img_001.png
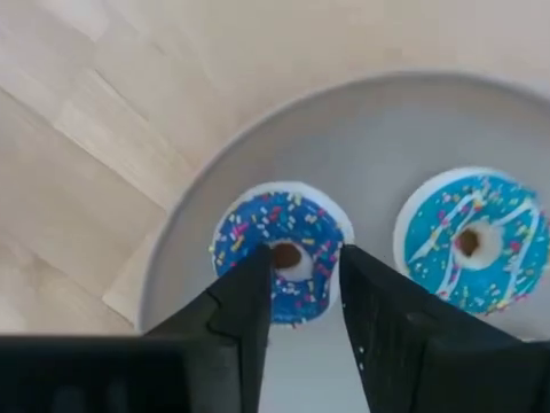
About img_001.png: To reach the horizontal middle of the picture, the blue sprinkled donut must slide left.
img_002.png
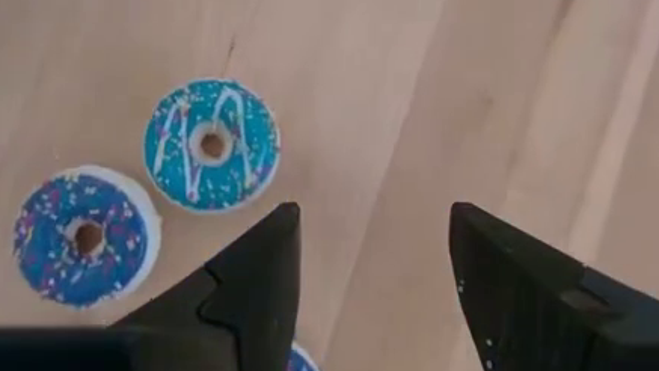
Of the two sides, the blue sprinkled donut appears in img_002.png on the left.
